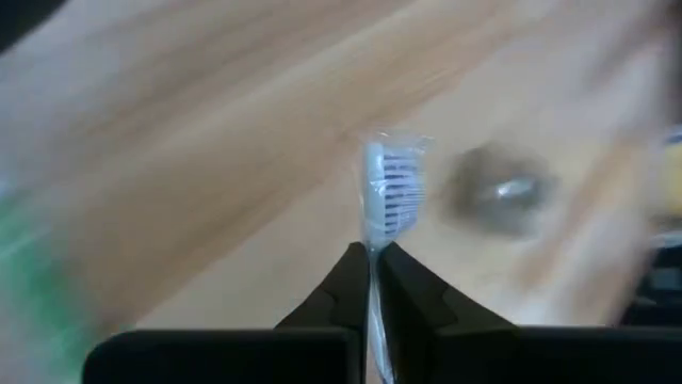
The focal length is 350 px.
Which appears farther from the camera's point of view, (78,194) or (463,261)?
(463,261)

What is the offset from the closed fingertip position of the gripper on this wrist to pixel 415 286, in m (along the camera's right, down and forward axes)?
(0.005, 0.001, -0.035)

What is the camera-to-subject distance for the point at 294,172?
135mm

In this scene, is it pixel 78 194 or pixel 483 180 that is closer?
pixel 78 194

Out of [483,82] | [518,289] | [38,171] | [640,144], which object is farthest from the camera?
[640,144]

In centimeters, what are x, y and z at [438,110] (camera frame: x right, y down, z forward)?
(4.9, -4.3, 17.7)

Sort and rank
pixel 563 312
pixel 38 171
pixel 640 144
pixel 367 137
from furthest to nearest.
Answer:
pixel 640 144 > pixel 563 312 > pixel 367 137 > pixel 38 171

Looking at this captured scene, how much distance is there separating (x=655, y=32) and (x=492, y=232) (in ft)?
1.00

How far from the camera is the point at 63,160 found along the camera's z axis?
95 millimetres

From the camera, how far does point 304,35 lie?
0.13 meters

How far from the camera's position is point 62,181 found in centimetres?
9.6

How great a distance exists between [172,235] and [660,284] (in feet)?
1.67

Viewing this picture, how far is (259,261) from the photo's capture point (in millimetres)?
131

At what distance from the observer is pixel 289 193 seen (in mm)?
135

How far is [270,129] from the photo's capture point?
0.13 meters

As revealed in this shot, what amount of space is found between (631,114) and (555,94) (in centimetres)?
14.7

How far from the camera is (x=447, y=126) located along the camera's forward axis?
0.18 metres

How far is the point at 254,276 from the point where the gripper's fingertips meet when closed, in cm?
5.0

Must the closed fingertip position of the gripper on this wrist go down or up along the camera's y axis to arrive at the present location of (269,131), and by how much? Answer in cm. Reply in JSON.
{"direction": "up", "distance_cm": 4.3}

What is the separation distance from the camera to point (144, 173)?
10.7cm

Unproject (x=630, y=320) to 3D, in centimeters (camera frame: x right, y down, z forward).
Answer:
(30.5, 13.3, 36.3)

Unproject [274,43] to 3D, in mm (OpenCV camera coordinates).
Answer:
(-25, -55, 125)

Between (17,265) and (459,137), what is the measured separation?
0.19 metres

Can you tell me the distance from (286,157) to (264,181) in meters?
0.01

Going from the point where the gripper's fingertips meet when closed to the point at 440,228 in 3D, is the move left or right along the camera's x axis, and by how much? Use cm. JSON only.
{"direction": "right", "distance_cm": 4.3}

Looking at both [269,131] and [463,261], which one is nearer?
[269,131]

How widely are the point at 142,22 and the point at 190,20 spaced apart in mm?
14
